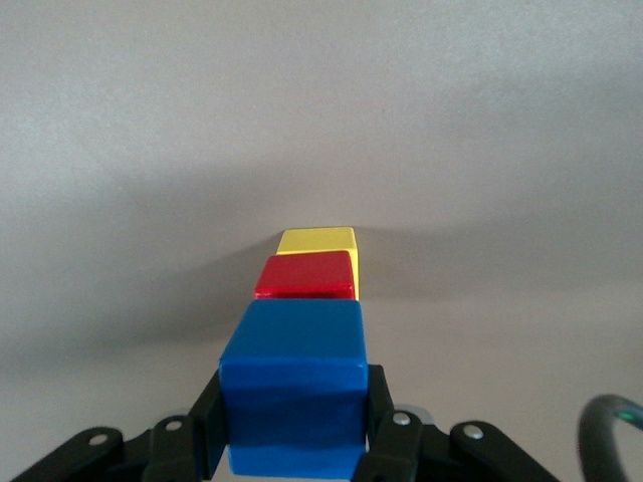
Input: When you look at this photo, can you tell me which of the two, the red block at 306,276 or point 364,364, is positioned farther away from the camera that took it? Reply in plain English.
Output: The red block at 306,276 is the farther one.
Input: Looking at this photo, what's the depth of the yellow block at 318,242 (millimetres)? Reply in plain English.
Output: Approximately 249 millimeters.
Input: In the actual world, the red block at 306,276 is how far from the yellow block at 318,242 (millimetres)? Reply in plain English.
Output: 54 millimeters or so.
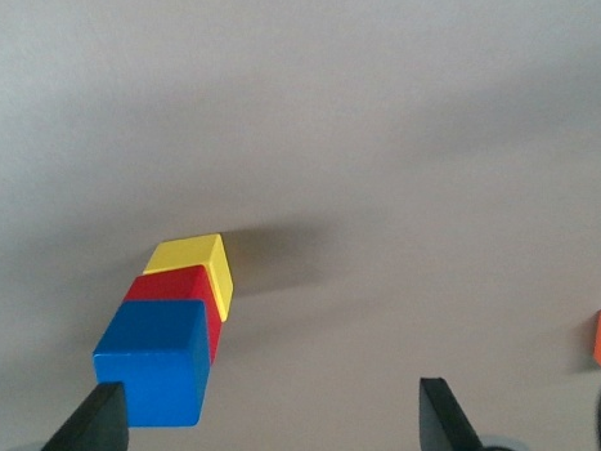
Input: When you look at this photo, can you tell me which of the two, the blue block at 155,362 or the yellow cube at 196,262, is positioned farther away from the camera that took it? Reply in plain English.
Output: The yellow cube is the farther one.
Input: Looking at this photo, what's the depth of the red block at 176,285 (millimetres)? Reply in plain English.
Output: Approximately 319 millimeters.
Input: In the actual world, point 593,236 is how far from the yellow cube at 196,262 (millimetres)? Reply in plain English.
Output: 309 millimeters or so.
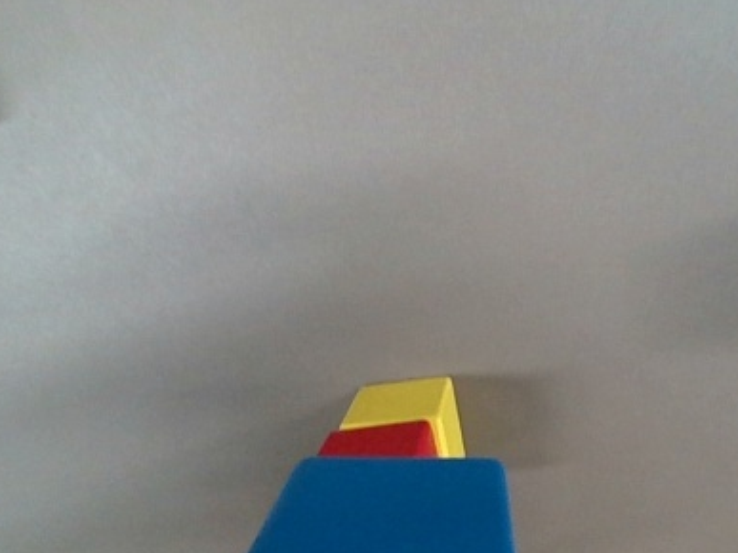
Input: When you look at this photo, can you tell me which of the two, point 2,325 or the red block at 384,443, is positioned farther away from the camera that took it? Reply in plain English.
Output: Point 2,325 is the farther one.
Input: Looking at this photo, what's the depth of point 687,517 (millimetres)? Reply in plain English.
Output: Approximately 368 millimeters.
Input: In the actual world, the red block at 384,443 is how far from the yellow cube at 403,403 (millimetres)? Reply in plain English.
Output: 41 millimeters or so.
